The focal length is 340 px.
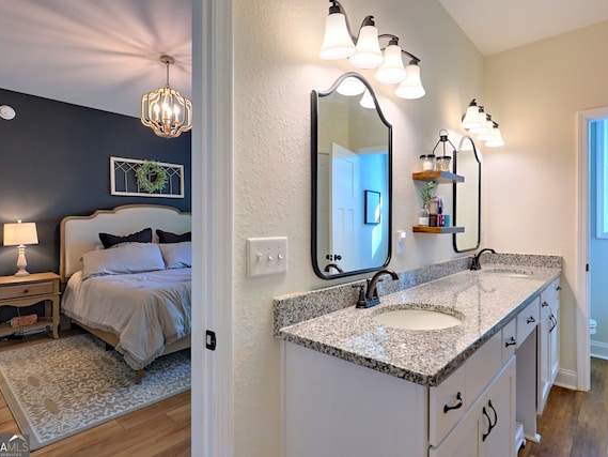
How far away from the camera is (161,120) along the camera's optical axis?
2.82 metres

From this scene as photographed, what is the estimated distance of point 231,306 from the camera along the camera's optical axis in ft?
3.20

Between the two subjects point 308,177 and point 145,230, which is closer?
point 308,177

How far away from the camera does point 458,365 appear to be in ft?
2.90

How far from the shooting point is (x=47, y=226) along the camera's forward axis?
3.72 m

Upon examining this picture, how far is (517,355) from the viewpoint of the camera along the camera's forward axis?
1906mm

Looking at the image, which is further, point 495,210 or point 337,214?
point 495,210

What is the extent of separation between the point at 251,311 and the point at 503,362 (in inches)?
37.4

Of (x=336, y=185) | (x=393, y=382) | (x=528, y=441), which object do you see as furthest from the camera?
(x=528, y=441)

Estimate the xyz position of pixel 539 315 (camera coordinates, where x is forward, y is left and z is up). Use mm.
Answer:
(1819, -1249, -460)

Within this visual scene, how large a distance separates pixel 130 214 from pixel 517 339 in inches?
165

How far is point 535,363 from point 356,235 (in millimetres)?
1298

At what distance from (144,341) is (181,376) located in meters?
0.41

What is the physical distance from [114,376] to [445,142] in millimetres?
2880

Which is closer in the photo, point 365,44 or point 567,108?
point 365,44

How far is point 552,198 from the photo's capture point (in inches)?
100

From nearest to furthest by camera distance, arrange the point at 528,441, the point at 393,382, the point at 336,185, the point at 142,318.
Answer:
the point at 393,382
the point at 336,185
the point at 528,441
the point at 142,318

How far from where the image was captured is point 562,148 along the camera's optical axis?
2.50m

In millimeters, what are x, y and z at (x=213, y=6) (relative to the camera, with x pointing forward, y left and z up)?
(941, 250, 609)

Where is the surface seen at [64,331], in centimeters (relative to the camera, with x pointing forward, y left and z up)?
(370, 260, -111)

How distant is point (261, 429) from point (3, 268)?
3776mm

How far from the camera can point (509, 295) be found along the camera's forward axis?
1551 millimetres

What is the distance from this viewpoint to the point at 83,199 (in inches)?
156
